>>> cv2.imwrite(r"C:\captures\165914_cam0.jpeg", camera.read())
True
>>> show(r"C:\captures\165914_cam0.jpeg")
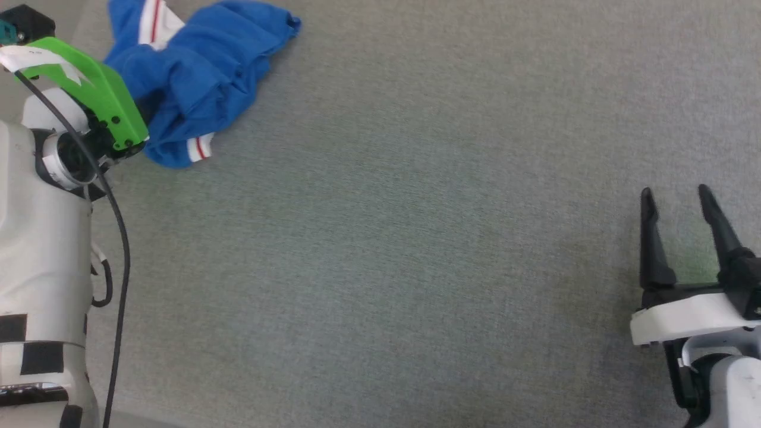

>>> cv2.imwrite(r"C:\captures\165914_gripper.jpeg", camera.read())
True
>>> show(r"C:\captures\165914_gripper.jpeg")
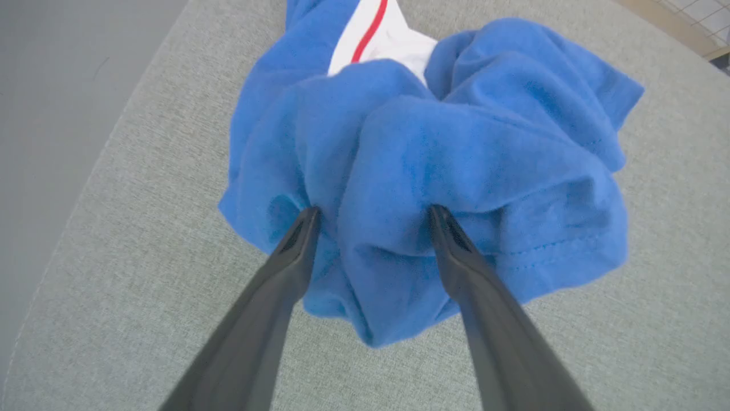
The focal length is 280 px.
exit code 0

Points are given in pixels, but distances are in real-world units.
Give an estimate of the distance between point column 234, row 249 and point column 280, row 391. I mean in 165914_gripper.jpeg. Approx. 0.083m
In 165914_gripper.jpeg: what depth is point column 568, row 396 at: Approx. 0.046m
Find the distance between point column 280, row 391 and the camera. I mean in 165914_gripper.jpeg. Approx. 0.149m
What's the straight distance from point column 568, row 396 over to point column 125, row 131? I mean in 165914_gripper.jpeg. Approx. 0.233m
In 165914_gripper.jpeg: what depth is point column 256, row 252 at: Approx. 0.155m
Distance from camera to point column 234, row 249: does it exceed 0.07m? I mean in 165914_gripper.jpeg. Yes
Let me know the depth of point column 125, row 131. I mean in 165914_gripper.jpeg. Approx. 0.167m
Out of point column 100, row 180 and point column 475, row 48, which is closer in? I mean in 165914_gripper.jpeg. Point column 475, row 48
